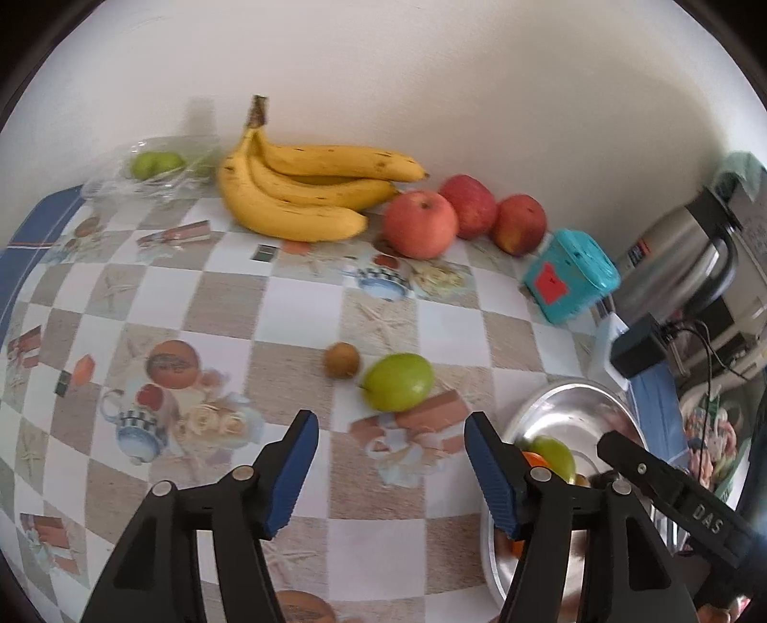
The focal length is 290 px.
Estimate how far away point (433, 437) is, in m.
0.206
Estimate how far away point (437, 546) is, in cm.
16.4
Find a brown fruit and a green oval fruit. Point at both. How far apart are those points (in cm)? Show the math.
Brown fruit: at (342, 358), depth: about 19.5 cm
Green oval fruit: at (398, 384), depth: about 18.4 cm
Offset in the image plane: about 4.0 cm
Depth offset = 19.5 - 18.4 = 1.1 cm
Straight-line distance = sqrt(offset in the image plane^2 + depth offset^2) = sqrt(4.0^2 + 1.1^2) = 4.1 cm
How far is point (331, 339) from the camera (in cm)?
22.4
